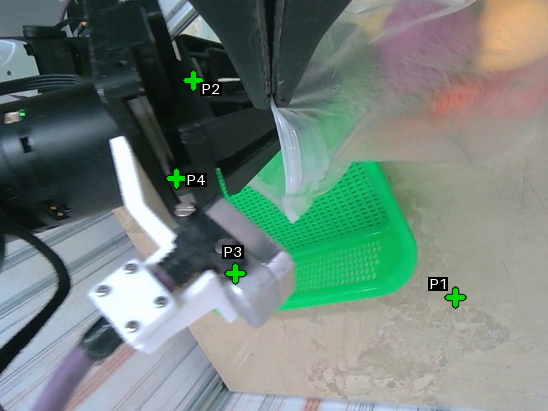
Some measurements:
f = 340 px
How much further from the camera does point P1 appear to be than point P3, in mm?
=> 344 millimeters, approximately.
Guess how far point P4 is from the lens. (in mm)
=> It's roughly 144 millimeters from the lens.
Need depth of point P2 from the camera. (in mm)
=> Approximately 134 millimeters.
